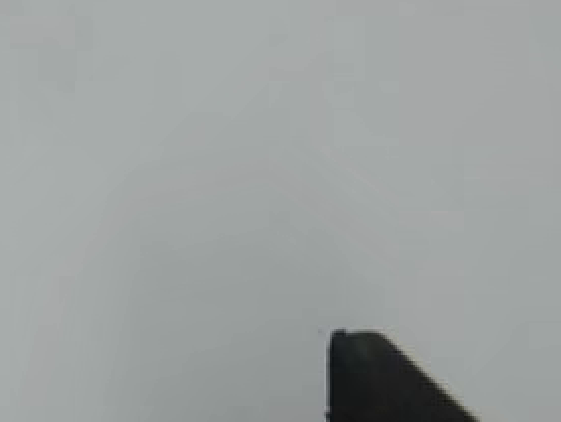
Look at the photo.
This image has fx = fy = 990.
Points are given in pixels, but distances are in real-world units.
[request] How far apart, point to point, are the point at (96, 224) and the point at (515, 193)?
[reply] The distance from the point at (96, 224) to the point at (515, 193) is 17.6 centimetres.
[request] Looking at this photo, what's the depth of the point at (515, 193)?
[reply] The camera's distance to the point at (515, 193) comes out to 43.6 centimetres.
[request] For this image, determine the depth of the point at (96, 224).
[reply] From where the picture was taken, the point at (96, 224) is about 40.5 centimetres away.
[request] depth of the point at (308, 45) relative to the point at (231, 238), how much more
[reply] Subtracting the depth of the point at (231, 238) from that of the point at (308, 45) gives 7.0 centimetres.
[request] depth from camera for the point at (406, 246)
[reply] The distance from the camera to the point at (406, 246) is 41.4 centimetres.
